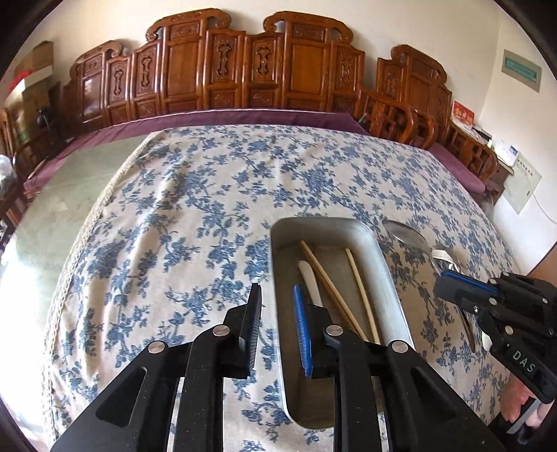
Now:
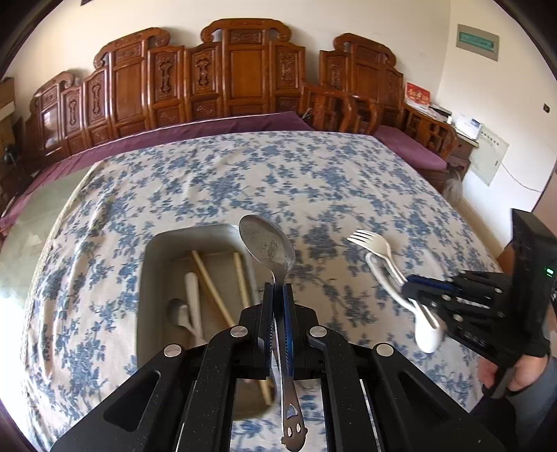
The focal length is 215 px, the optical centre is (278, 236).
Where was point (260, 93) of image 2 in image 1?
[319, 90]
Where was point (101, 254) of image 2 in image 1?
[178, 231]
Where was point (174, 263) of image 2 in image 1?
[284, 252]
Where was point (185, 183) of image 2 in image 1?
[274, 169]
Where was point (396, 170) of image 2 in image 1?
[454, 190]
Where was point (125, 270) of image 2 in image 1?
[218, 254]
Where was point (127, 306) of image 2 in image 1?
[225, 296]
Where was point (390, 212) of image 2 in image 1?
[455, 229]
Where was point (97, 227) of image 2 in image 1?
[169, 199]
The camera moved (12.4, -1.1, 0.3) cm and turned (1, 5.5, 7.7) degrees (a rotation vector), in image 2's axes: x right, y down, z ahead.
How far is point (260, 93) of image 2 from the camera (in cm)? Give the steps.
In image 1: (319, 90)
Lens distortion: too large to triangulate
Depth ≈ 101.9 cm
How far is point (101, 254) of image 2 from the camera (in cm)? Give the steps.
In image 1: (178, 231)
Lens distortion: too large to triangulate
Depth ≈ 26.0 cm
